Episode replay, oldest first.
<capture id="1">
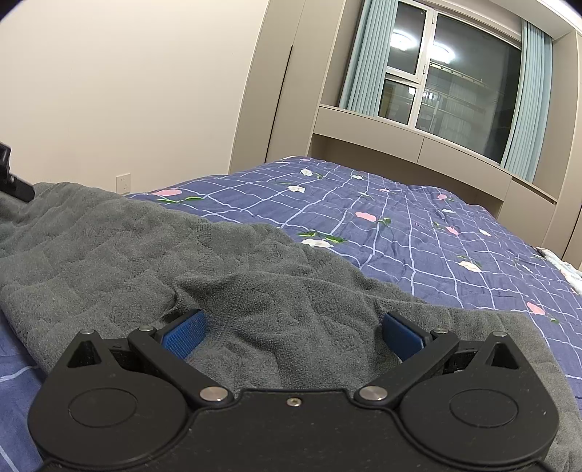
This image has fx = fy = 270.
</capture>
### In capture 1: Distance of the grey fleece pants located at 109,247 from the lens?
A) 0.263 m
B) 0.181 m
B)

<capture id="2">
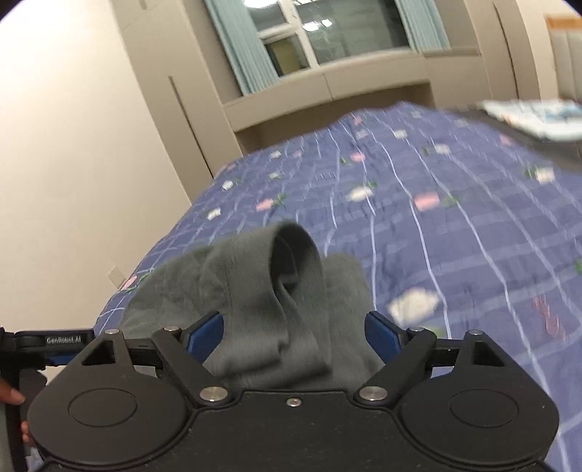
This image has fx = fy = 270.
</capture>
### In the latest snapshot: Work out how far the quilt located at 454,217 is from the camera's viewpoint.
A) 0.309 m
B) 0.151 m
A)

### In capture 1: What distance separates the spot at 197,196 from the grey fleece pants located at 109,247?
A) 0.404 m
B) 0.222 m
B)

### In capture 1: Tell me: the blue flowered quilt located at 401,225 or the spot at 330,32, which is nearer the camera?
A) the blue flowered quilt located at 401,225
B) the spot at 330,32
A)

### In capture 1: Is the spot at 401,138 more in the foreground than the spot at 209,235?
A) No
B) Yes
A)

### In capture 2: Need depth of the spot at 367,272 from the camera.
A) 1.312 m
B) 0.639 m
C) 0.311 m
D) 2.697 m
C)

